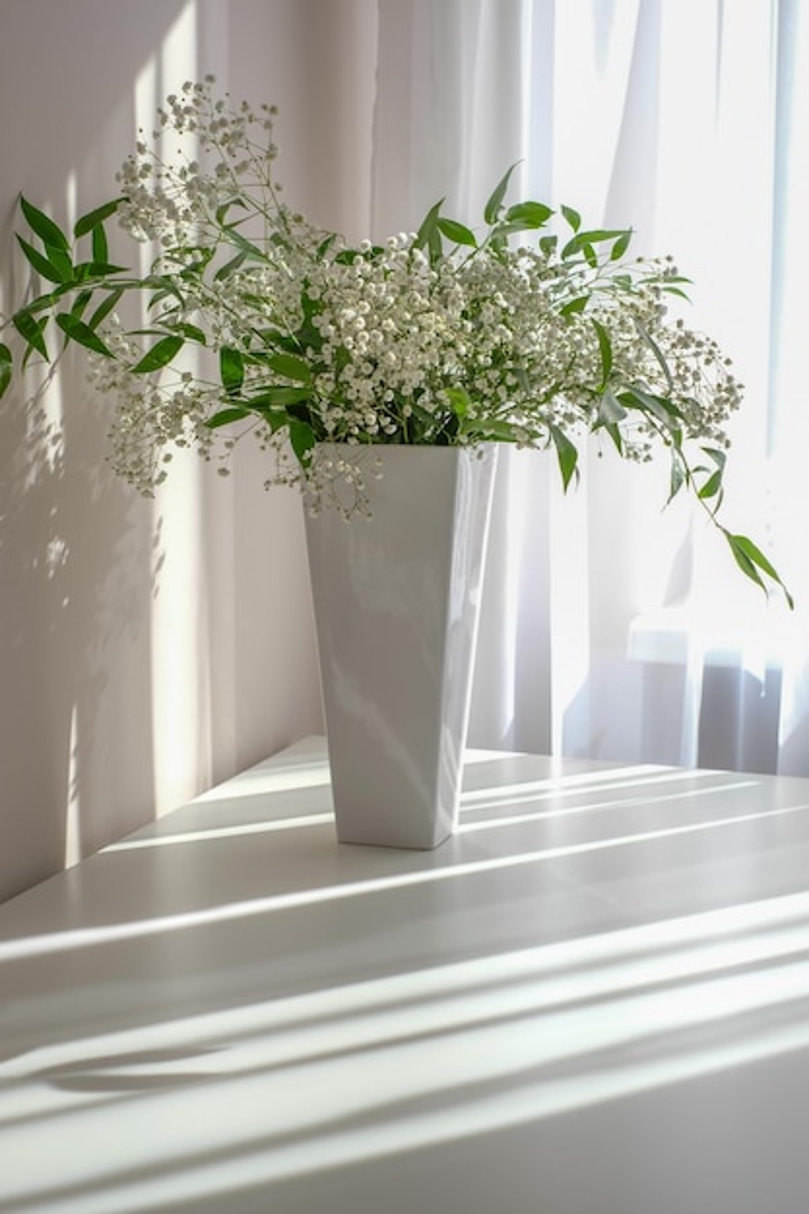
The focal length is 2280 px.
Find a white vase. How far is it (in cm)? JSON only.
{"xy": [400, 638], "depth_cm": 163.5}
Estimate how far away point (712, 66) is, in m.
2.00
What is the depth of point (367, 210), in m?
2.16
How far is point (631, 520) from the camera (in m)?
2.07
